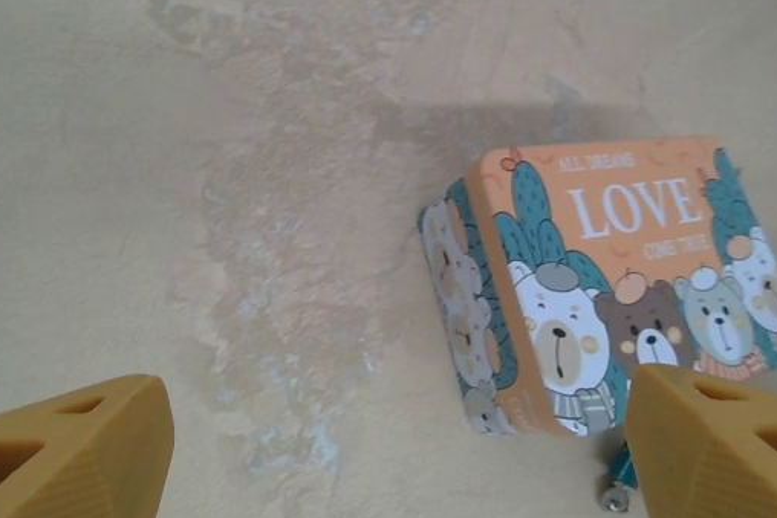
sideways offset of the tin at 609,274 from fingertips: Right 10.0 cm
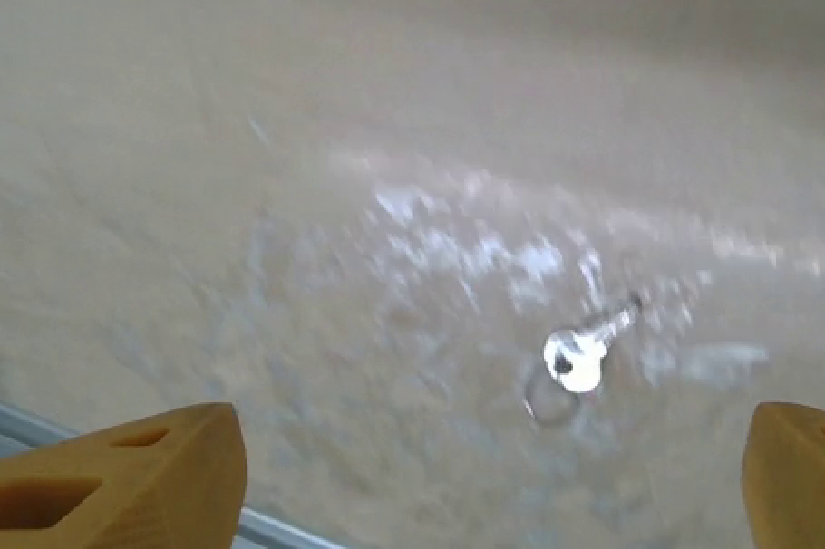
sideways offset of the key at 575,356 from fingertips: Right 2.0 cm
